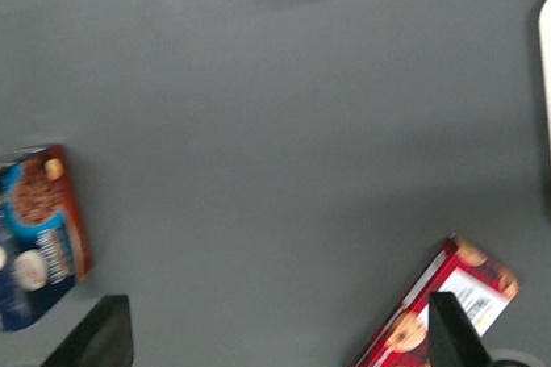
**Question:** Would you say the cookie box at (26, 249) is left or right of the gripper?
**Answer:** left

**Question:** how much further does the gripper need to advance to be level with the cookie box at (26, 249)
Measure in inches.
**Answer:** approximately 11.4 in

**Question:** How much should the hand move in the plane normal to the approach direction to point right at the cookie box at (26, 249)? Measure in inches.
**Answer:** left 9.8 in, down 4.2 in

